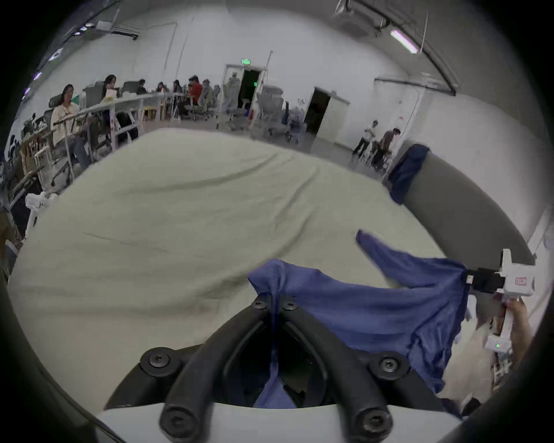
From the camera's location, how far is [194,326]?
20.8cm

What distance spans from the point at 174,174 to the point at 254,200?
1.015ft

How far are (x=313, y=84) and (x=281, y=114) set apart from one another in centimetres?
452.9

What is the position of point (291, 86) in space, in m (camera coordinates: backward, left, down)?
(-4.926, -0.573, -5.242)

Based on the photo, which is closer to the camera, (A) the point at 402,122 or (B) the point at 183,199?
(B) the point at 183,199

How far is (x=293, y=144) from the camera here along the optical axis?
370.7cm

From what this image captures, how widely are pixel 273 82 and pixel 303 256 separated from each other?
695.4 cm

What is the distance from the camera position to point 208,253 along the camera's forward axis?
0.32 meters

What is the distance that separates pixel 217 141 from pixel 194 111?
392.7 centimetres

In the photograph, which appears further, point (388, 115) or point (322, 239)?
point (388, 115)

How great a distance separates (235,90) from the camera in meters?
2.69

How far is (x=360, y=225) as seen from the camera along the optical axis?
0.59 meters

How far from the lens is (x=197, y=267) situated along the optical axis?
11.33 inches

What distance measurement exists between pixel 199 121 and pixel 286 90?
374.9 cm

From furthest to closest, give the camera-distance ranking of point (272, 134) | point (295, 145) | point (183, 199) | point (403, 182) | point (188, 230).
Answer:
point (295, 145) → point (272, 134) → point (403, 182) → point (183, 199) → point (188, 230)

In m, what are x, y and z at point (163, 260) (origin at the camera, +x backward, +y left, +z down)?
(-0.269, 0.224, 0.075)

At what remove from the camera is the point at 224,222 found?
39.8 cm

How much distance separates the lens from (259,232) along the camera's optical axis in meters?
0.41

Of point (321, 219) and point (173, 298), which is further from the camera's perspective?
point (321, 219)

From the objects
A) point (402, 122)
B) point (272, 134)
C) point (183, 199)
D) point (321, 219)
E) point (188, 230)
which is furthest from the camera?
point (402, 122)

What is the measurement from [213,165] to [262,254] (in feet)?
1.49

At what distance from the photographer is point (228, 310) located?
0.25m

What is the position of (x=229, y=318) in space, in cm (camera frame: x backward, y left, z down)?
(-23.8, 8.0, 16.2)
